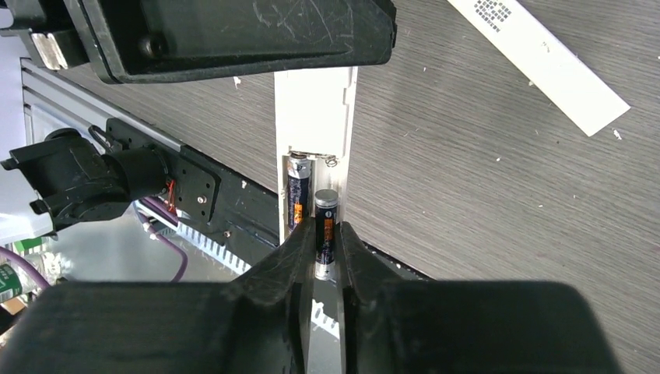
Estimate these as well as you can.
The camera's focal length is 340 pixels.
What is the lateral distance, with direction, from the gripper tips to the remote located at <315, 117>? 3 mm to the left.
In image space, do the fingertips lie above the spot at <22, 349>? Yes.
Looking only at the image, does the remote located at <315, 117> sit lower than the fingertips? No.
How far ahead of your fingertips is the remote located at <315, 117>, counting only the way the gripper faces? About 16 mm.
